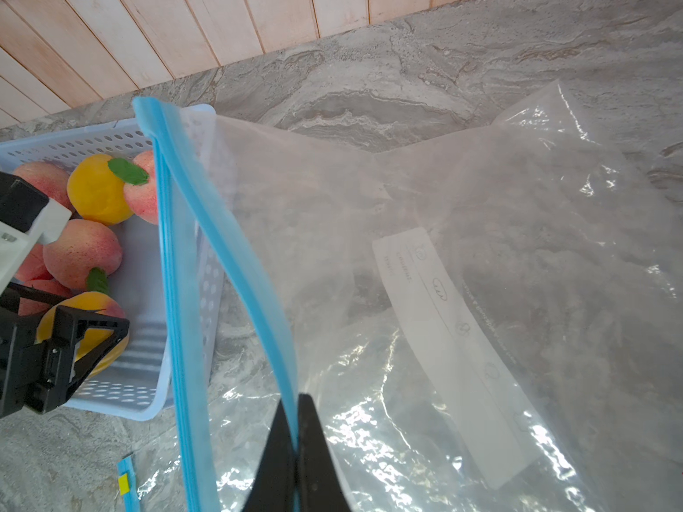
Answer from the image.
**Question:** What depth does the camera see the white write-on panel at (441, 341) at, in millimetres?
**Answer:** 242 mm

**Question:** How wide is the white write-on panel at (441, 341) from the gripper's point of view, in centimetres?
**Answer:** 5.6 cm

